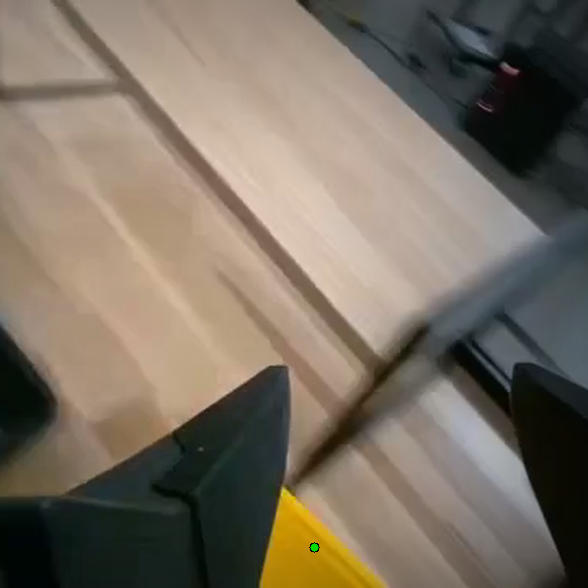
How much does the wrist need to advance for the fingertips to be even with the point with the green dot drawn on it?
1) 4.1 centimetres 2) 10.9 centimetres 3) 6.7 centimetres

2

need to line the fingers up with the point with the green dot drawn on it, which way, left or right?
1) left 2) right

1

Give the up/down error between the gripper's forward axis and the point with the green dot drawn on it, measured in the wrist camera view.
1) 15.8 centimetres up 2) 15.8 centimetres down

2

